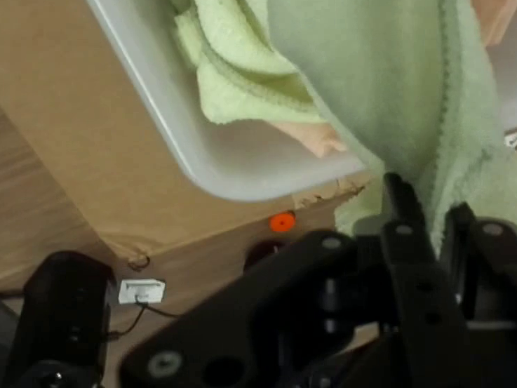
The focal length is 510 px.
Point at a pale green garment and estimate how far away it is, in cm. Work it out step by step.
Location: (372, 22)
Edges: (322, 112), (479, 35)
Size in the image = sqrt((479 - 322)^2 + (112 - 35)^2) = 175 px
Actual size: about 5.7 cm
Distance from the camera = focal length * actual size / size in the image = 510 * 5.7 / 175 = 16.6 cm
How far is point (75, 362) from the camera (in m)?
0.620
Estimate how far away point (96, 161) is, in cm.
33.0
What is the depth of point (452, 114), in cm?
15.8
